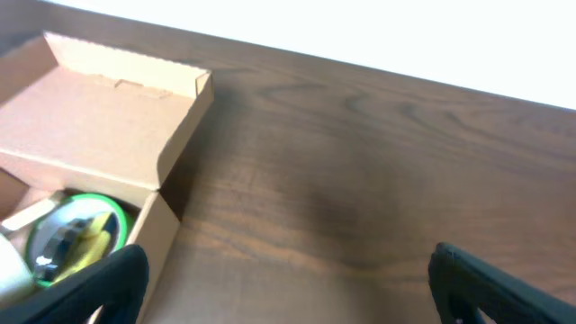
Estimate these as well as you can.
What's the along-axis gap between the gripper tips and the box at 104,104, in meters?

About 0.238m

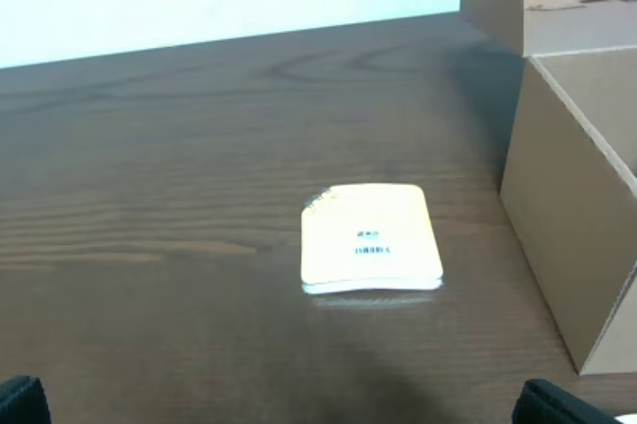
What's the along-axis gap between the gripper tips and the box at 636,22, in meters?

About 0.260m

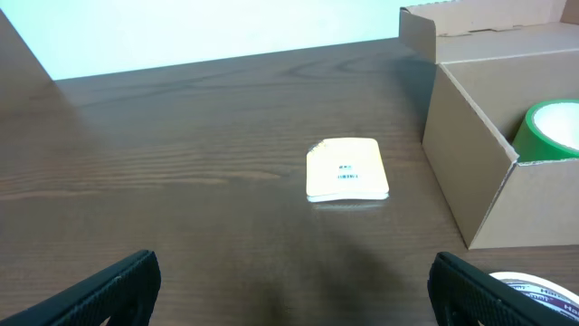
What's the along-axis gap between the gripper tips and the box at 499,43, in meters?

About 0.261m

